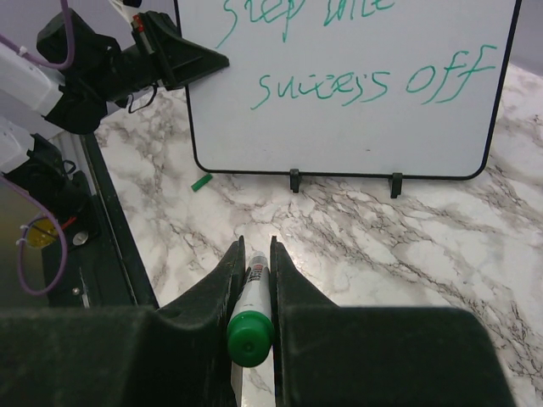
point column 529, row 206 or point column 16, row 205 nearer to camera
point column 529, row 206
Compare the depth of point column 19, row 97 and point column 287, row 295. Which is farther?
point column 19, row 97
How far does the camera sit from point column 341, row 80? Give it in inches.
17.7
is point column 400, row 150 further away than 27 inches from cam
no
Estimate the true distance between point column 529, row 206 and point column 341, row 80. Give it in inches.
11.6
